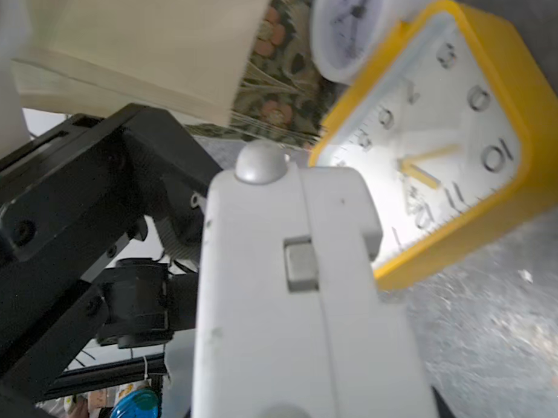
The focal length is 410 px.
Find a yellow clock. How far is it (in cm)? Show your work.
Location: (456, 134)
Opposite edges: (384, 41), (495, 238)
Size in the image = √((495 - 384)² + (238 - 41)²) = 226 px
Physical size ≈ 11.1 cm
Distance = focal length × physical size / size in the image = 410 × 11.1 / 226 = 20.1 cm
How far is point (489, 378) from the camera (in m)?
0.204
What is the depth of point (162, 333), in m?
0.467
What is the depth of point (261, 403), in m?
0.061
